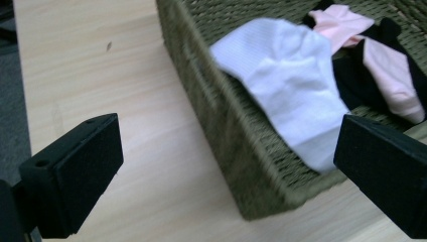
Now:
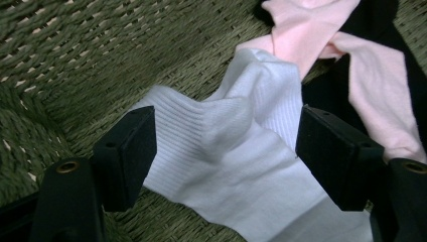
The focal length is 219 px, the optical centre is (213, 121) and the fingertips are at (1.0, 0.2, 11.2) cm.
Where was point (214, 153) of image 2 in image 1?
[277, 54]
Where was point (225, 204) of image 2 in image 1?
[276, 97]
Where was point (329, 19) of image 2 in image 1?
[352, 27]
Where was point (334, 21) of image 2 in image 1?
[356, 28]
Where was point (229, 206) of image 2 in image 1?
[278, 101]
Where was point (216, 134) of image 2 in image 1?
[281, 41]
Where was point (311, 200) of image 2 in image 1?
[335, 120]
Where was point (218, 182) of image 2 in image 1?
[275, 76]
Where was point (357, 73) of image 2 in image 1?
[369, 49]
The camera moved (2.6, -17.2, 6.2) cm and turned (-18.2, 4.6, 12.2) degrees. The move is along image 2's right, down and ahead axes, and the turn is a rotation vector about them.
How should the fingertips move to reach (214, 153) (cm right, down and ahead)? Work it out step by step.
Match in image 1: (277, 54)
Lens distortion: small
Without the rotation = (277, 54) rotated by (18.2, -4.6, -12.2) degrees = (242, -44)
Disparity in y = -44 − 153 = -197 px
Pixels from centre = -44 − 121 = -165 px
Depth = (focal length × move down − pixels from centre × move ahead) / disparity = (219 × (-17.2) − (-165) × 6.2) / (-197) = (-3766.8 − (-1023)) / (-197) = -2743.8 / (-197) = 13.9 cm
Right of the camera = (x − centre x) × depth / focal length = (214 − 213) × 13.9 / 219 = 0.1 cm
Down from the camera = (y − centre y) × depth / focal length = (153 − 121) × 13.9 / 219 = 2.0 cm
Offset = (right, down, depth) − fingertips = (0.1, 2.0, 13.9) − (1.0, 0.2, 11.2) = (-0.9, 1.8, 2.7) cm
Between the fingers? no
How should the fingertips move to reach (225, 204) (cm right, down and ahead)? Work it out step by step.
Match in image 1: (276, 97)
Lens distortion: small
Without the rotation = (276, 97) rotated by (18.2, -4.6, -12.2) degrees = (248, 11)
Disparity in y = 11 − 204 = -193 px
Pixels from centre = 11 − 121 = -110 px
Depth = (focal length × move down − pixels from centre × move ahead) / disparity = (219 × (-17.2) − (-110) × 6.2) / (-193) = (-3766.8 − (-682)) / (-193) = -3084.8 / (-193) = 16.0 cm
Right of the camera = (x − centre x) × depth / focal length = (225 − 213) × 16.0 / 219 = 0.9 cm
Down from the camera = (y − centre y) × depth / focal length = (204 − 121) × 16.0 / 219 = 6.1 cm
Offset = (right, down, depth) − fingertips = (0.9, 6.1, 16.0) − (1.0, 0.2, 11.2) = (-0.1, 5.9, 4.8) cm
Between the fingers? no
